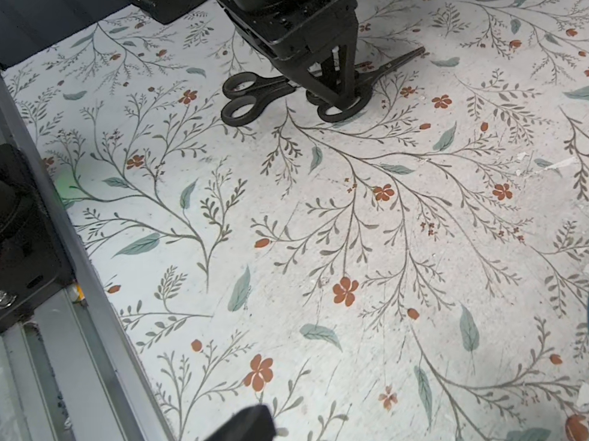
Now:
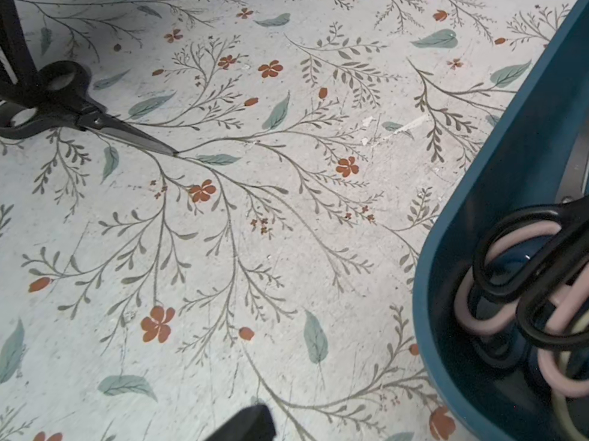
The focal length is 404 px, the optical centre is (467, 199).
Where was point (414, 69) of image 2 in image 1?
[565, 116]
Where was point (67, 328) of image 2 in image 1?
[280, 279]
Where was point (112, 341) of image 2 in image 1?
[311, 297]
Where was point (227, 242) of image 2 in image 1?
[401, 237]
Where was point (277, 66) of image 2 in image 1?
[447, 100]
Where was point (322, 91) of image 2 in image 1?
[483, 125]
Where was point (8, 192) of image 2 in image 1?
[243, 170]
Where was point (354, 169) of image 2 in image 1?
[508, 194]
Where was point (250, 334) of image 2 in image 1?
[416, 315]
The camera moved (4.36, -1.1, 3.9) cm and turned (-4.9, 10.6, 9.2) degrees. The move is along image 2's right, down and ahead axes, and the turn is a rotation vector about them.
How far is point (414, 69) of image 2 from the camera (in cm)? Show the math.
Same point in image 1: (565, 116)
Lens distortion: small, but non-square pixels can throw off triangulation
Estimated depth ≈ 28.7 cm
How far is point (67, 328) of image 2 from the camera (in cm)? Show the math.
Same point in image 1: (280, 279)
Lens distortion: small, but non-square pixels can throw off triangulation
Estimated depth ≈ 21.2 cm
